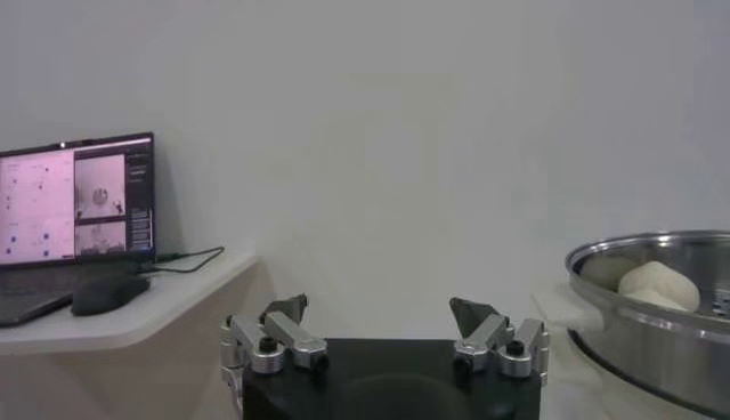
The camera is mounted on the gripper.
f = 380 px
laptop pixel: [75, 211]
